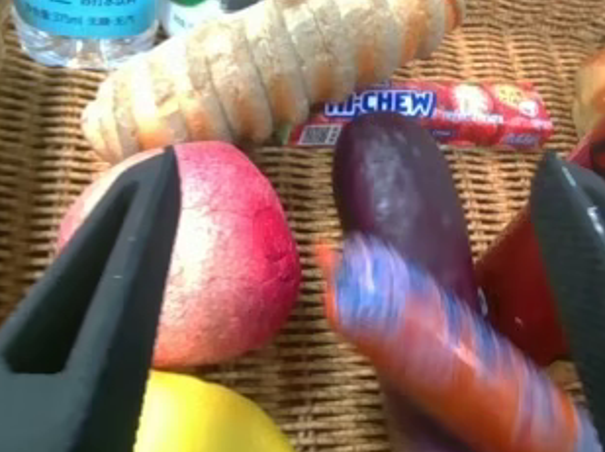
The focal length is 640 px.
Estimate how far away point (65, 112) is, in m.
0.261
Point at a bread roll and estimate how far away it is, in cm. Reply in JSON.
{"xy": [273, 44], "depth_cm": 21.4}
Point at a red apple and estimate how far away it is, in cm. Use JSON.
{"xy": [204, 249], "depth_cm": 17.4}
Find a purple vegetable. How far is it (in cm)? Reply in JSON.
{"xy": [400, 171], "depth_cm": 22.8}
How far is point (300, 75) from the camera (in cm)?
21.9
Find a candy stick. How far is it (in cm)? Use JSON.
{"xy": [439, 102], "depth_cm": 28.2}
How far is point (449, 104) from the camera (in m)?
0.283
